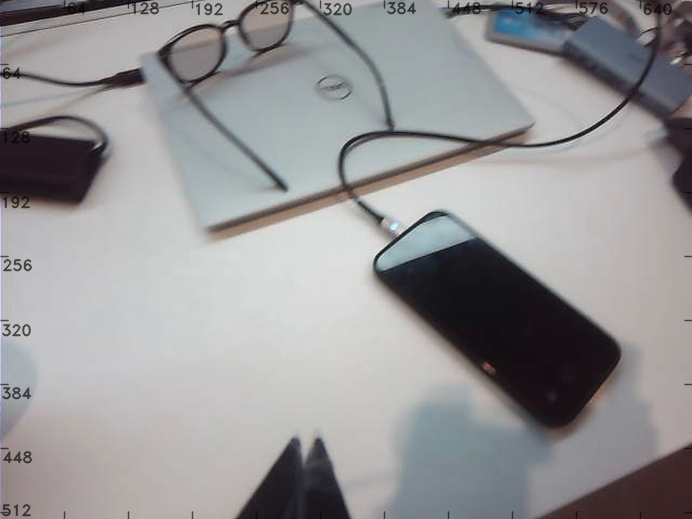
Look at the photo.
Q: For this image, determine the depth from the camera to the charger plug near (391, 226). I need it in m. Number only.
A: 0.370
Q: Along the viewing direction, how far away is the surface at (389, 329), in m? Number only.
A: 0.334
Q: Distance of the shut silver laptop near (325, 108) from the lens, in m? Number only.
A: 0.423
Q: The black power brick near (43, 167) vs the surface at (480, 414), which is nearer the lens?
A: surface at (480, 414)
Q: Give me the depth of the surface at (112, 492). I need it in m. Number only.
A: 0.275
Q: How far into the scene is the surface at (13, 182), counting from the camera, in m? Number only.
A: 0.362
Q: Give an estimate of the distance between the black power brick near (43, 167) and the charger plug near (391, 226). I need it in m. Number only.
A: 0.262
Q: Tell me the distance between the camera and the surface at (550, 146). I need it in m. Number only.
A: 0.432
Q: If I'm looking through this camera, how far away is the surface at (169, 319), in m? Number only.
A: 0.330
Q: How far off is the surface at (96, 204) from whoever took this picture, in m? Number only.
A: 0.375
